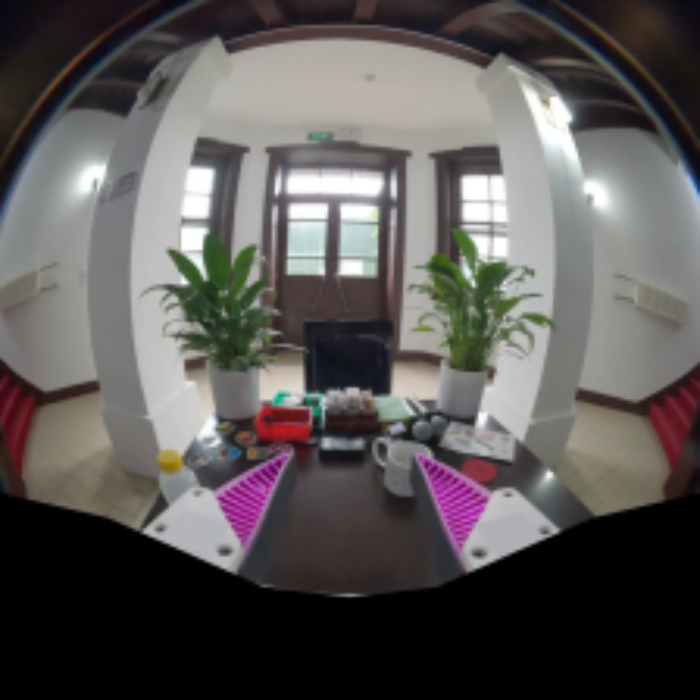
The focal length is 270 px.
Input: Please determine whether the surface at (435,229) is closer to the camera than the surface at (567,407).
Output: No.
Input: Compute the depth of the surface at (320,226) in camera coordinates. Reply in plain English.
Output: Around 11.9 ft.
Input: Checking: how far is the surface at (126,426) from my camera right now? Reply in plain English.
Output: The depth is 3.6 ft.
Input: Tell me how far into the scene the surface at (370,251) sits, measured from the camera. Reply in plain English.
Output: The camera is 12.2 ft from the surface at (370,251).
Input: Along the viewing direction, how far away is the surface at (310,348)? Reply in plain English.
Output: I'd estimate 4.3 ft.
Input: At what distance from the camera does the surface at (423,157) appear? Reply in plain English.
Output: Depth: 9.6 ft.
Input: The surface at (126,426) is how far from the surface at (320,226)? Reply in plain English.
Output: That's roughly 11.3 ft.
